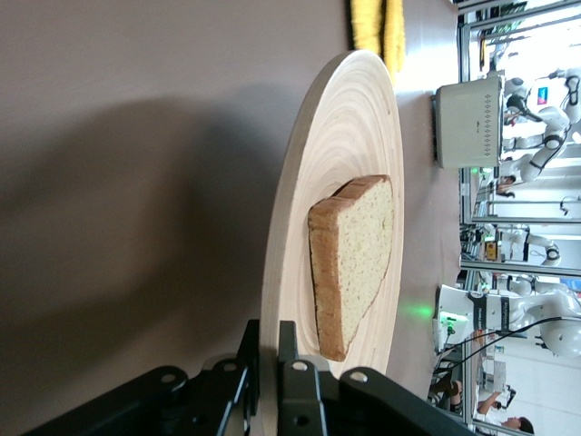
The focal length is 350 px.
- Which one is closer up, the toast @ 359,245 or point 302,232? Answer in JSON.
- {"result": "point 302,232"}
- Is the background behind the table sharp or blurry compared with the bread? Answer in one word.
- Blurry
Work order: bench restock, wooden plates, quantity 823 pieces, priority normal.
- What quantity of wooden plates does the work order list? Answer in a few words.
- 823 pieces
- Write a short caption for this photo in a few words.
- Bread slice on a wooden plate
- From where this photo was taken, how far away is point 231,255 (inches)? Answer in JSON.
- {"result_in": 10.9}
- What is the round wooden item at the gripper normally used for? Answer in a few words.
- Serving or holding food
